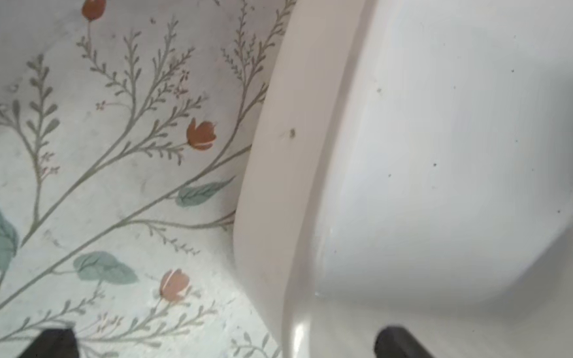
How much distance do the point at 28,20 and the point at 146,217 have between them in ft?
0.223

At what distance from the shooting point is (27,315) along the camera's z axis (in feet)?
0.440

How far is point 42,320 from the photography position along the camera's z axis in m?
0.137

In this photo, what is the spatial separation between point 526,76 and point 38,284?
0.218m

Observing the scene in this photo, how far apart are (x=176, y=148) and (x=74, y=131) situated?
0.032m

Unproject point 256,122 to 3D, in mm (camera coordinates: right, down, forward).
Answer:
(-12, -19, 156)

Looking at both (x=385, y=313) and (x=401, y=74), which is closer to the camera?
(x=401, y=74)

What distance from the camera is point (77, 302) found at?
0.463 feet

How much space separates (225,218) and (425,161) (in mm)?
92

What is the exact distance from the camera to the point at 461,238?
0.221 metres

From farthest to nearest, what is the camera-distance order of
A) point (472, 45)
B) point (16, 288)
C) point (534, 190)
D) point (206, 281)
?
point (534, 190) > point (472, 45) > point (206, 281) > point (16, 288)

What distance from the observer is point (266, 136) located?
15.0 cm

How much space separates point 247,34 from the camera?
14.8 cm

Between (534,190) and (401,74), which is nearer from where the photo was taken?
(401,74)

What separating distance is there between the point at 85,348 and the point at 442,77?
0.166 m

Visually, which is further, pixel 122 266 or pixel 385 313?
pixel 385 313

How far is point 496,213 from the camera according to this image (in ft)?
0.753

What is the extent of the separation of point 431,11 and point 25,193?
0.529 ft

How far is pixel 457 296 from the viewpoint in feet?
0.753

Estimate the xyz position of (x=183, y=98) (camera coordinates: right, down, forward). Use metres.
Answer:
(-0.035, -0.025, 0.142)

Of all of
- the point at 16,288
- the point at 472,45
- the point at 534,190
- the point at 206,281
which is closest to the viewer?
the point at 16,288

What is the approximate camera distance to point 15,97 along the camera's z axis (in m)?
0.118

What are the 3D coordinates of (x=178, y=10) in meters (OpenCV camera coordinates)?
(-0.035, -0.051, 0.134)
